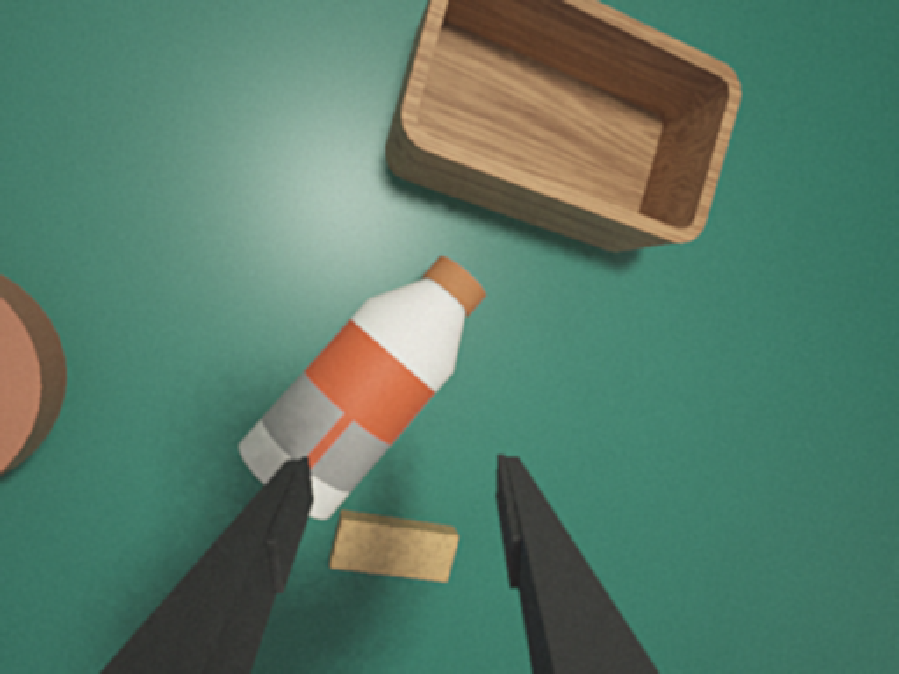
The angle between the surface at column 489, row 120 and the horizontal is 0°.
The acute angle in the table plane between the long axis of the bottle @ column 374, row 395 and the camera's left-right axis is 48°.
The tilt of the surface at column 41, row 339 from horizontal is 89°.
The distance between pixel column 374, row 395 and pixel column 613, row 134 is 0.198 m.
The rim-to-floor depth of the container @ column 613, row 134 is 0.051 m.
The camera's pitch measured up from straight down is 15°.
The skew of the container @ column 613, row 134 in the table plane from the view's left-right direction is 16°.
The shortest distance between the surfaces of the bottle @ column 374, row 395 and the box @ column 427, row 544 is 0.014 m.
